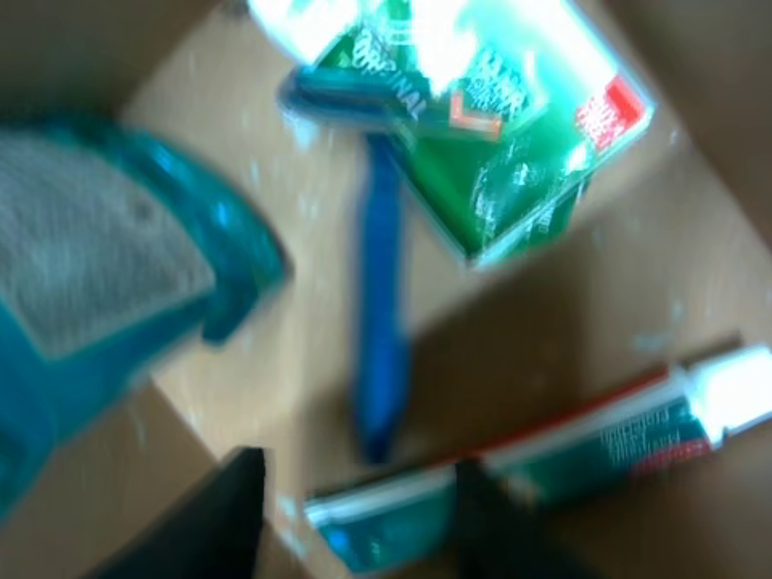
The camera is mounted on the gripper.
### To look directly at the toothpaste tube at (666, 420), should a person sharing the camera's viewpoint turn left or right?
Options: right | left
right

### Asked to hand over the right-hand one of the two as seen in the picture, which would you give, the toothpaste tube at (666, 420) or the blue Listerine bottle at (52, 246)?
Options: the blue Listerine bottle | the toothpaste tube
the toothpaste tube

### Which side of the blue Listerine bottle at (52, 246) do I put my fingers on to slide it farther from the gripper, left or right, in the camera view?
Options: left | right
right

